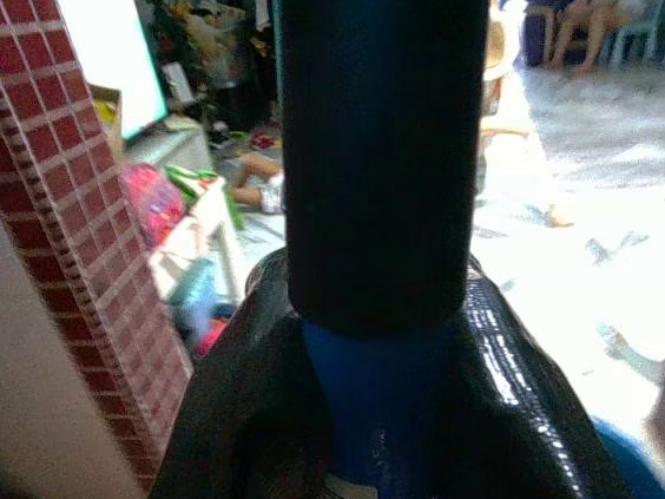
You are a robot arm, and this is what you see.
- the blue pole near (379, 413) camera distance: 63 mm
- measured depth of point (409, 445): 66 mm
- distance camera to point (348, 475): 68 mm
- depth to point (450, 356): 64 mm
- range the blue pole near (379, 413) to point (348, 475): 13 mm
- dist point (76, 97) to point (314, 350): 709 mm
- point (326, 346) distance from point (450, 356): 17 mm
